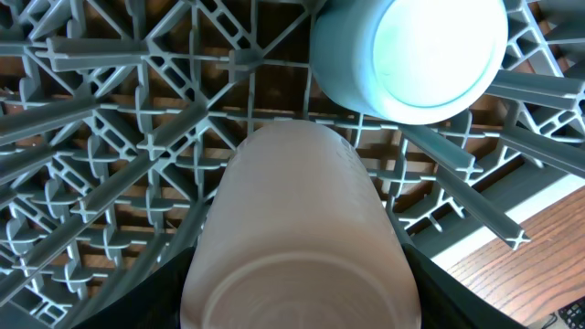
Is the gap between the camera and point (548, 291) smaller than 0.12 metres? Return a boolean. False
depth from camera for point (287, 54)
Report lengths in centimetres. Roughly 20.1 centimetres
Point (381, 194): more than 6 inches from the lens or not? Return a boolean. True
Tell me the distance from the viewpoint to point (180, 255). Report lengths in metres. Roughly 0.085 metres
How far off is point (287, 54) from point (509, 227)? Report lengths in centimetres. Roughly 16.7 centimetres
